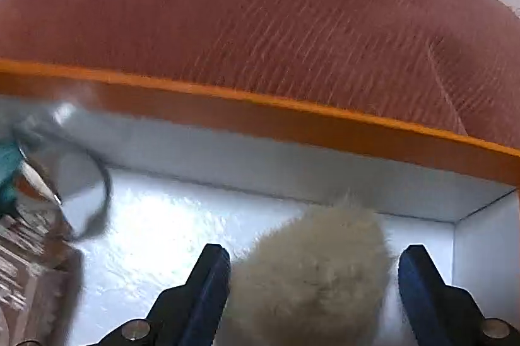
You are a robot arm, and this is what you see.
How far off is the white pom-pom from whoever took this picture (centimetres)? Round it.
12
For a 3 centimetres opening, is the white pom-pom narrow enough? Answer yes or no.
no
